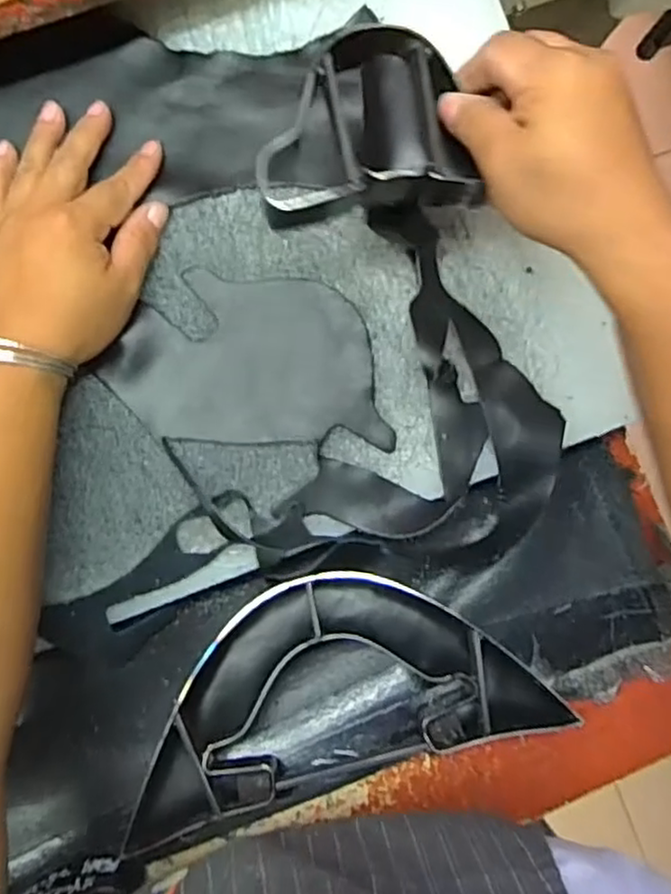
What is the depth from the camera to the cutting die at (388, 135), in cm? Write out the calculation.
Edges: (255, 178), (481, 180)
Physical span parallel to the image plane ≈ 11.6 cm
Apparent span = √((481 − 255)² + (180 − 178)²) = 226 px
Focal length ≈ 690 px
Depth = focal length × physical span / apparent span = 690 × 11.6 / 226 = 35.4 cm
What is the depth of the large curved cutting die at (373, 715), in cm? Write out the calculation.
Edges: (121, 857), (572, 712)
Physical span parallel to the image plane ≈ 28.9 cm
Apparent span = √((572 − 121)² + (857 − 712)²) = 474 px
Depth = focal length × physical span / apparent span = 690 × 28.9 / 474 = 42.1 cm
